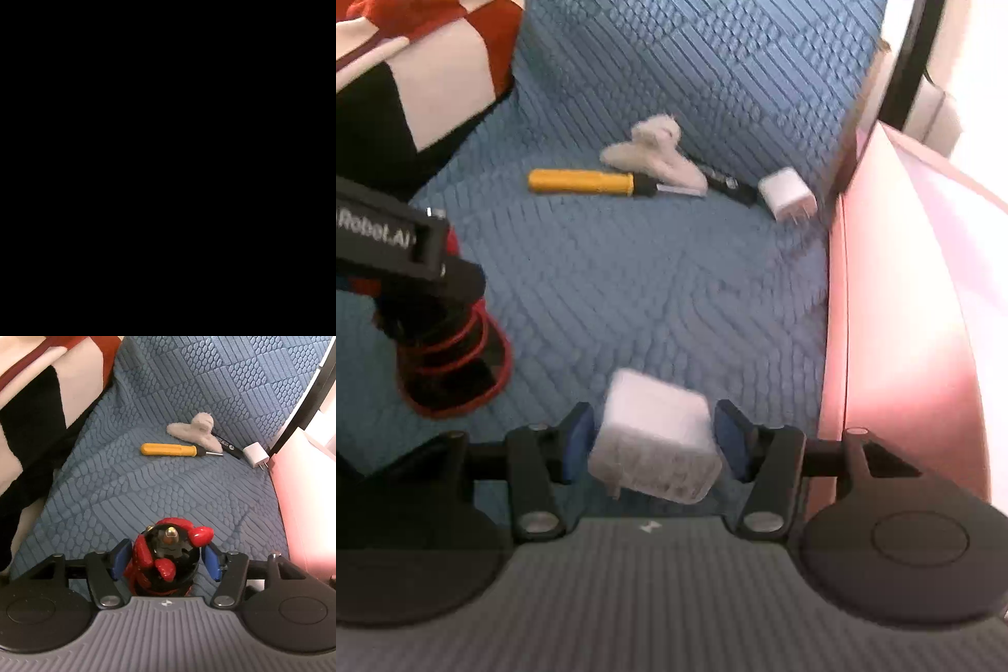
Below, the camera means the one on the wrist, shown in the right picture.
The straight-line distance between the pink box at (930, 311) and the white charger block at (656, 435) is 0.122 m.
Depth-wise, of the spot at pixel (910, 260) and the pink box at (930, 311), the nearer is the pink box at (930, 311).
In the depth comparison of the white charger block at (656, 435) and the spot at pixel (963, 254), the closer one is the white charger block at (656, 435).
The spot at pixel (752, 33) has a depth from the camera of 0.259 m.
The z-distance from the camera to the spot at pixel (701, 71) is 0.300 m.
